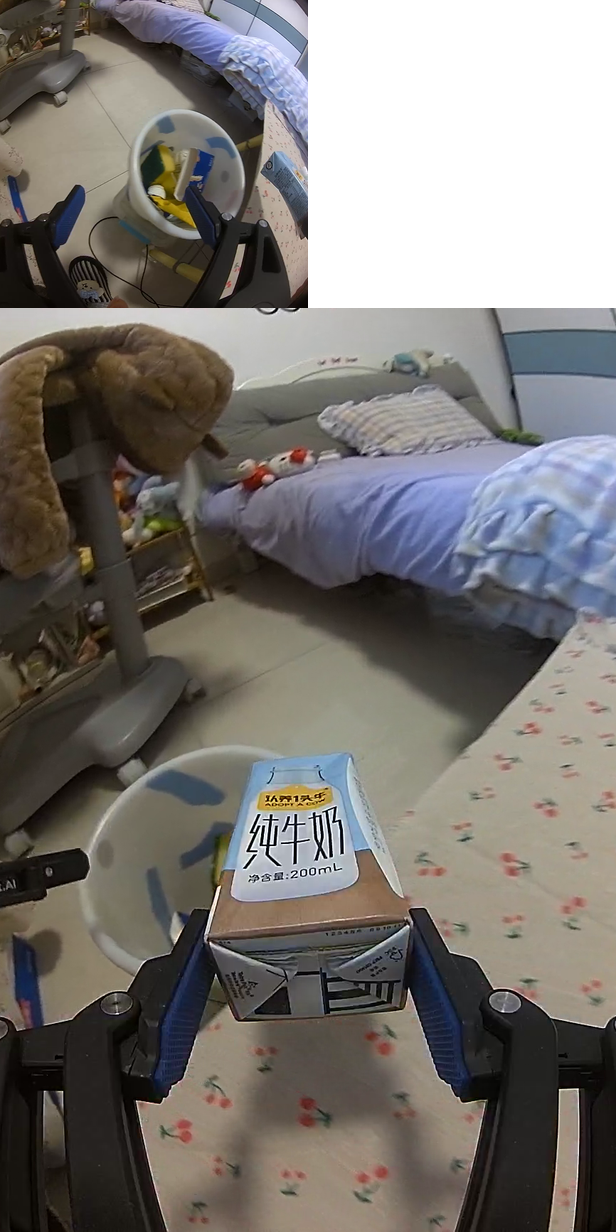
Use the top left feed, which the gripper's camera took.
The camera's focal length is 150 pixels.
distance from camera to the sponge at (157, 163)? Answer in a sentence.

In this image, the depth of the sponge at (157, 163) is roughly 27.7 centimeters.

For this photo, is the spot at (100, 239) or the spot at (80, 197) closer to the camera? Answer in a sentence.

From the camera's viewpoint, the closer of the spot at (100, 239) and the spot at (80, 197) is the spot at (80, 197).

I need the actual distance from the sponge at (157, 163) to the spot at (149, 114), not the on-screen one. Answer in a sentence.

The vector from the sponge at (157, 163) to the spot at (149, 114) has a length of 38.4 centimeters.

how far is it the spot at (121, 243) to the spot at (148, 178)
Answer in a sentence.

The distance of the spot at (121, 243) from the spot at (148, 178) is about 24.4 centimeters.

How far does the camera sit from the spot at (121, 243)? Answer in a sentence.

The estimated depth of the spot at (121, 243) from the camera is 37.3 centimeters.

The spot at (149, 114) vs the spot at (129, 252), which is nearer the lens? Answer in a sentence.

In the depth comparison of the spot at (149, 114) and the spot at (129, 252), the closer one is the spot at (129, 252).

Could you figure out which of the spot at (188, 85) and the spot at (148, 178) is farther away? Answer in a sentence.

As for the spot at (188, 85) and the spot at (148, 178), the farther away is the spot at (188, 85).

